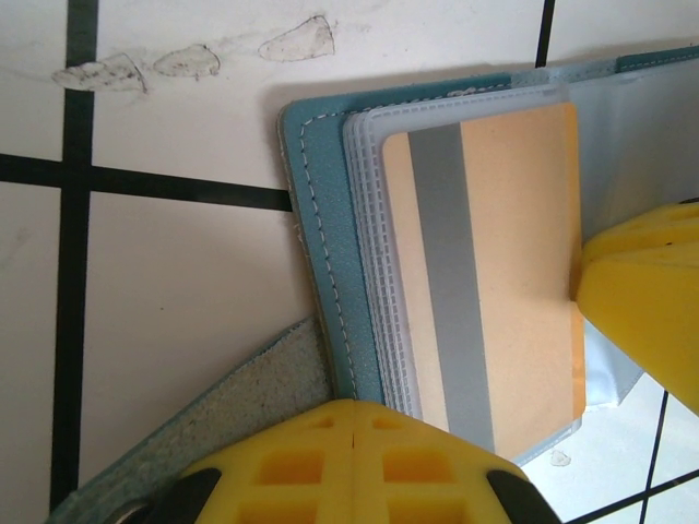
Depth reading at the tan card at x=513, y=240? Tell me briefly. Maybe 0.098 metres.
Is the surface at x=564, y=340 located more distant from the camera compared to the surface at x=258, y=36? Yes
I want to know how far the surface at x=244, y=86 is from the camera. Tell me briefly. 0.076 metres from the camera.
Compute the depth of the surface at x=656, y=314 in camera coordinates. Tell me briefly. Looks like 0.090 metres.
Distance of the surface at x=356, y=229 from the lens? Tell me briefly. Its depth is about 0.084 metres.
What is the direct line distance between the tan card at x=513, y=240 and the surface at x=244, y=86? Tell me briefly. About 0.066 metres apart.
